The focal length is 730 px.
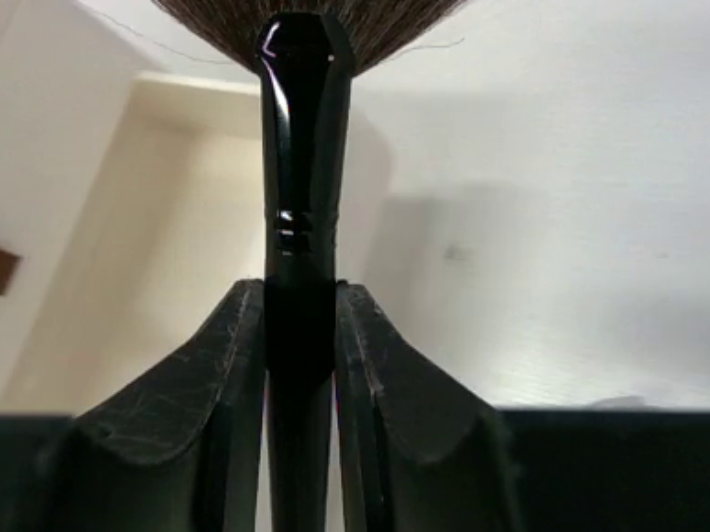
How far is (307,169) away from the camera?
0.121 metres

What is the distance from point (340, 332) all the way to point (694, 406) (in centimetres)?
28.9

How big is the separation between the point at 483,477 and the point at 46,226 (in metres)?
0.335

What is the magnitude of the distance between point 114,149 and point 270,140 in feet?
0.993

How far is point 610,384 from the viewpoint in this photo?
370mm

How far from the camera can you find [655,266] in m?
0.375

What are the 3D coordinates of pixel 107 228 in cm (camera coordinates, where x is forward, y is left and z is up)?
(40.4, 14.2, 2.1)

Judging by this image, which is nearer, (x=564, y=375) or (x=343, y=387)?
(x=343, y=387)

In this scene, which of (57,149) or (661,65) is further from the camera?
(661,65)

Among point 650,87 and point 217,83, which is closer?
point 217,83

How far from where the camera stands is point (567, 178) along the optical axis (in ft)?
1.339

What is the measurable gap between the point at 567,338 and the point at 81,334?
10.34 inches

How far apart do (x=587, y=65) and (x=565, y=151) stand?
55 mm

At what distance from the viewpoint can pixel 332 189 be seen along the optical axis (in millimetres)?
125

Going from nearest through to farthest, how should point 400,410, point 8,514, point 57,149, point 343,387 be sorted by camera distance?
point 8,514, point 400,410, point 343,387, point 57,149

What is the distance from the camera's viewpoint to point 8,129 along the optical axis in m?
0.306

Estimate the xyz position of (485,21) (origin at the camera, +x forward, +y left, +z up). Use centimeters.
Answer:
(46.2, -8.4, 15.9)

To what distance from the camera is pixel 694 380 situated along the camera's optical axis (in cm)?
35.4

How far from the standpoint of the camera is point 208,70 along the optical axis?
0.568 meters

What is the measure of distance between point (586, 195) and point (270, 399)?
0.310 m

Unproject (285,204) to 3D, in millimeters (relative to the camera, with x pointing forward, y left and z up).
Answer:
(123, 12, 11)

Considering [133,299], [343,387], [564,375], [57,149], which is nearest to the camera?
[343,387]

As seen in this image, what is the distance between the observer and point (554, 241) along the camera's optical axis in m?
0.402
